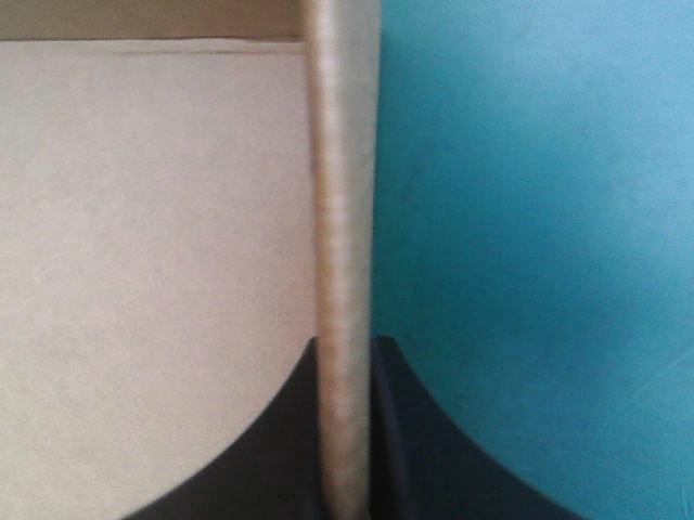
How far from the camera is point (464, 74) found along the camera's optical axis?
0.13 meters

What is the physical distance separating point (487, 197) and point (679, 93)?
0.154ft

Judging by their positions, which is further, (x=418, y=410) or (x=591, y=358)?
(x=591, y=358)

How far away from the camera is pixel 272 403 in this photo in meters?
0.09

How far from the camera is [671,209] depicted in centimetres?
12.4

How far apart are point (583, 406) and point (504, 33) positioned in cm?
9.7

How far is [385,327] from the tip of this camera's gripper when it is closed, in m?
0.04

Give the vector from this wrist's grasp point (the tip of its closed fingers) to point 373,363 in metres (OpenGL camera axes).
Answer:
(0.004, 0.007, 0.019)

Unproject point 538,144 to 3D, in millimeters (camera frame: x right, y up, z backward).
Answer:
(47, 22, -132)

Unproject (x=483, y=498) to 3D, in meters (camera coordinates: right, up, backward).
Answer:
(0.016, -0.031, -0.063)

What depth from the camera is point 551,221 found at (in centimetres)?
13.5

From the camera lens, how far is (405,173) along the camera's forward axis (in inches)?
5.73

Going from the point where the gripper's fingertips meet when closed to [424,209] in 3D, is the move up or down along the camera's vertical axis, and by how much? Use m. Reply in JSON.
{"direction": "up", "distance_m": 0.039}

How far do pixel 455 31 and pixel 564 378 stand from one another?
93mm

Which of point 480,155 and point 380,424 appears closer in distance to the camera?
point 380,424

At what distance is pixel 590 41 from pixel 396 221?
0.208 ft

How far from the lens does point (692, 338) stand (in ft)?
0.42

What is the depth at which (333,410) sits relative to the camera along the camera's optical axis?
0.265 feet

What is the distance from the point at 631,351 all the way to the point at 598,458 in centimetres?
3.2

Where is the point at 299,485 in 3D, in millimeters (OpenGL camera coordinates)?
(-6, -30, -65)

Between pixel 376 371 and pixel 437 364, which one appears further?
pixel 437 364

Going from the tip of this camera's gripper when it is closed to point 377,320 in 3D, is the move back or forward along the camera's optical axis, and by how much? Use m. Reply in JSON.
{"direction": "forward", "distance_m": 0.035}

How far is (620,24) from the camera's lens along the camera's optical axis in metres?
0.12

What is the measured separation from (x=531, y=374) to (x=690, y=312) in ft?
0.13

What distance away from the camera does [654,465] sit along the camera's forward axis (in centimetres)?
13.8
